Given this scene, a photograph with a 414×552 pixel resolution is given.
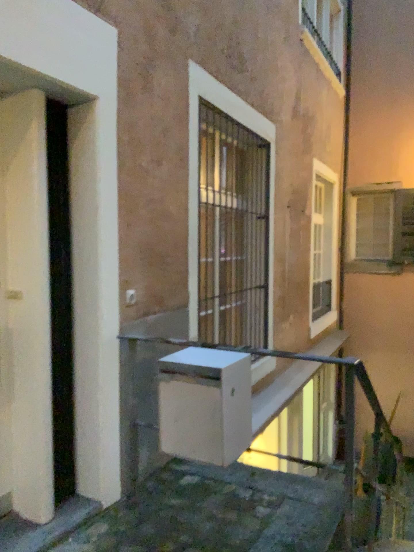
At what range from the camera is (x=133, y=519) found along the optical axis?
2244 mm

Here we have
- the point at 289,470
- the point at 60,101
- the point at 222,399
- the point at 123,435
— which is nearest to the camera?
the point at 222,399

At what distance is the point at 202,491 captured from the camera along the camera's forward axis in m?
2.53

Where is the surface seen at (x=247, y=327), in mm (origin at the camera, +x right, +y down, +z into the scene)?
(375, 517, 4145)

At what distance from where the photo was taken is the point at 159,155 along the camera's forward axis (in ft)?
9.06

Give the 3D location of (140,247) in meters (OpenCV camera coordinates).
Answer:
(-0.37, -0.12, 2.62)

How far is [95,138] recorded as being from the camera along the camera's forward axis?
229cm

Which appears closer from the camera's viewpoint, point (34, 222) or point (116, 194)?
point (34, 222)

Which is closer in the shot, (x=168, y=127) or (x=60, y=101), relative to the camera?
(x=60, y=101)

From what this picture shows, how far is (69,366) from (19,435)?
388 mm

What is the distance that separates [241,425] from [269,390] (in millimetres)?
2523

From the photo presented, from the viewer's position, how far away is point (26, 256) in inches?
84.2

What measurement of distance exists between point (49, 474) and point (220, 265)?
1885 millimetres

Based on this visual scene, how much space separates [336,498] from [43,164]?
224cm

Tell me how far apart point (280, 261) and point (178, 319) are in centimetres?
212

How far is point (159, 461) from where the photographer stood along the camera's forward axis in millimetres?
2811

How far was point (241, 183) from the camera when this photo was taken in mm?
3938

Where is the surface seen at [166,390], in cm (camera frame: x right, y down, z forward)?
(-17, 51, 194)

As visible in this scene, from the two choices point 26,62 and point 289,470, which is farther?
point 289,470

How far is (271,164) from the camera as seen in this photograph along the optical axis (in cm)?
459

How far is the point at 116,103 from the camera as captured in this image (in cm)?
239

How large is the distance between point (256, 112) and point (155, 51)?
1712mm

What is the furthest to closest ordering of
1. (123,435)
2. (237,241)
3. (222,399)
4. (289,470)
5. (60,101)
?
(237,241) > (289,470) > (123,435) > (60,101) > (222,399)
